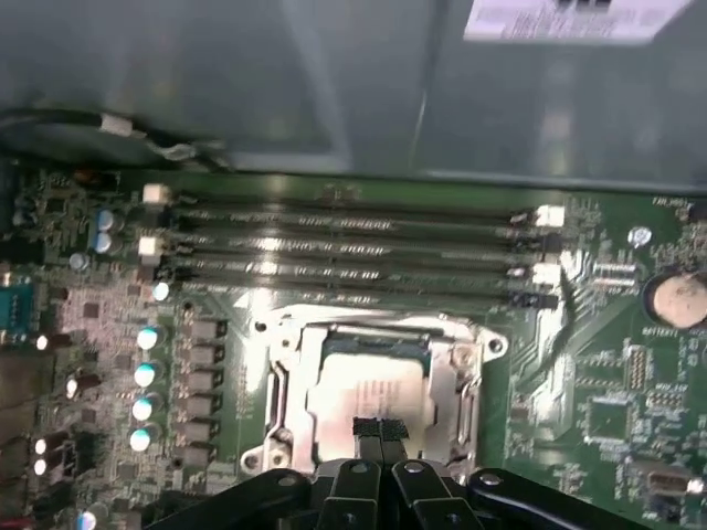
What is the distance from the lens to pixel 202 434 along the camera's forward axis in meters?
0.18

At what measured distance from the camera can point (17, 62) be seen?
102 millimetres

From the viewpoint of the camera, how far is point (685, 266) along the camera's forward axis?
0.554 feet

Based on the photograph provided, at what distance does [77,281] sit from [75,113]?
0.278 ft

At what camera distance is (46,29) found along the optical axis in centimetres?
8.6

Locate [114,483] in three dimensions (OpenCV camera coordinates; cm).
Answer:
(-10.3, 9.2, 18.6)

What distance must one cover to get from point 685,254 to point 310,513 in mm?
168

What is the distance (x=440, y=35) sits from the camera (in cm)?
7.5

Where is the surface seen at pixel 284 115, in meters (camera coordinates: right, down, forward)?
(-0.020, -0.045, 0.126)

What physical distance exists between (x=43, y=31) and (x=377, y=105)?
0.07 m

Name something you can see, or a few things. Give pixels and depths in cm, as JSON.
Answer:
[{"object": "case wall", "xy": [331, 88], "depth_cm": 10.3}, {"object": "cpu", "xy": [370, 392], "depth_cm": 17.0}, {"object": "motherboard", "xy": [619, 409], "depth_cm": 17.0}]

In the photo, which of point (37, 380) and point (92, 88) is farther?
point (37, 380)

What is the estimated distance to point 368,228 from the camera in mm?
177

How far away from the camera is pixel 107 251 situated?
181mm

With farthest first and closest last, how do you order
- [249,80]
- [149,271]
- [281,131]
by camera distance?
1. [149,271]
2. [281,131]
3. [249,80]

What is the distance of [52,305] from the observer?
0.622ft

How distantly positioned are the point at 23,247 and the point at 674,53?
0.731ft

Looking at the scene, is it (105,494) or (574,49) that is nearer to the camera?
(574,49)
